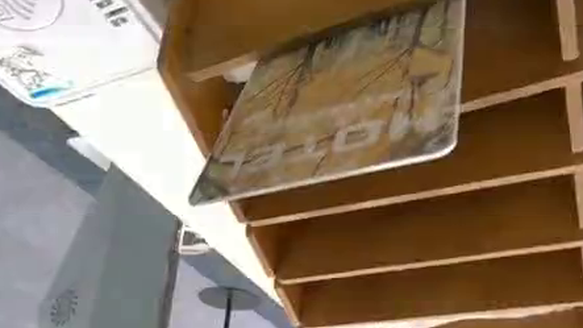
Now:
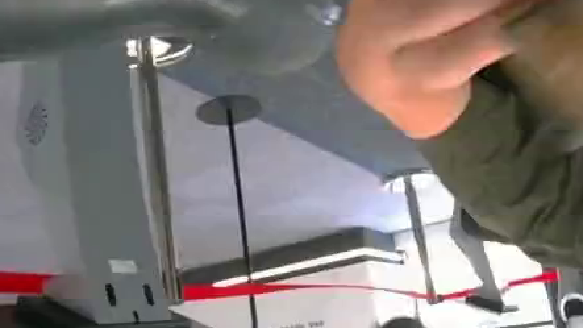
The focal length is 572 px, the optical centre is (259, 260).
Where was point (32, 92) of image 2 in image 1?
[70, 275]
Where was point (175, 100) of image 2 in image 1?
[185, 279]
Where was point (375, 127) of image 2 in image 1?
out of view
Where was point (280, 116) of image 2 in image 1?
[275, 313]
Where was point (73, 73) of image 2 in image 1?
[113, 270]
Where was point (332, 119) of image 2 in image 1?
hidden
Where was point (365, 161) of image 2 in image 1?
out of view
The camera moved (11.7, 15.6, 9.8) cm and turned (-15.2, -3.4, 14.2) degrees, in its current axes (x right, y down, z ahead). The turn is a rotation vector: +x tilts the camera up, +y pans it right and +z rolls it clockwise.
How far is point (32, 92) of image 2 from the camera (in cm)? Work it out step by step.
Same point in image 1: (70, 275)
Lens distortion: small
With the camera's turn undone = (70, 275) rotated by (15.2, 3.4, -14.2) degrees = (94, 166)
Parallax in y = 166 - 92 = 74 px
Pixels from centre = 166 - 260 = -94 px
Depth = (focal length × move down - pixels from centre × move ahead) / parallax = (572 × 15.6 - (-94) × 9.8) / 74 = (8923.2 - (-921.2)) / 74 = 9844.4 / 74 = 133.0 cm
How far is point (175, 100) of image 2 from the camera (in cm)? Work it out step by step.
Same point in image 1: (185, 279)
Lens distortion: small
With the camera's turn undone = (185, 279) rotated by (15.2, 3.4, -14.2) degrees = (206, 141)
Parallax in y = 141 - 100 = 41 px
Pixels from centre = 141 - 260 = -119 px
Depth = (focal length × move down - pixels from centre × move ahead) / parallax = (572 × 15.6 - (-119) × 9.8) / 41 = (8923.2 - (-1166.2)) / 41 = 10089.4 / 41 = 246.1 cm
